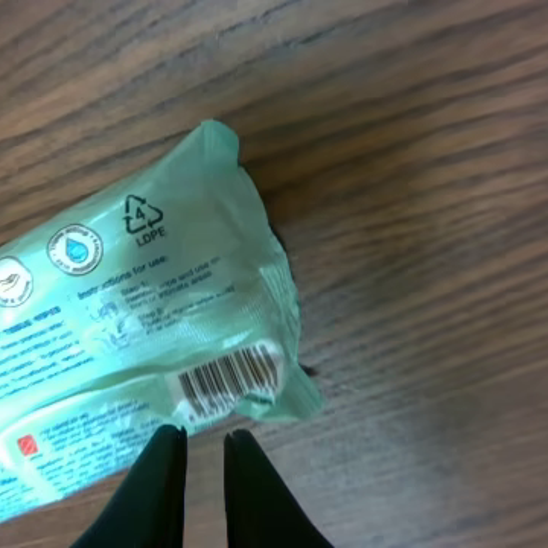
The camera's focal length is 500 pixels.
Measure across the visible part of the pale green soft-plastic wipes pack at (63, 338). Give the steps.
Physical span ≈ 6.6 cm
Edge pixels: (22, 238), (118, 469)
Apparent span = √((118 − 22)² + (469 − 238)²) = 250 px
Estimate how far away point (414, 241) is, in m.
0.126
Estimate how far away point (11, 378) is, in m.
0.123
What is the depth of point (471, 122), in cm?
11.6
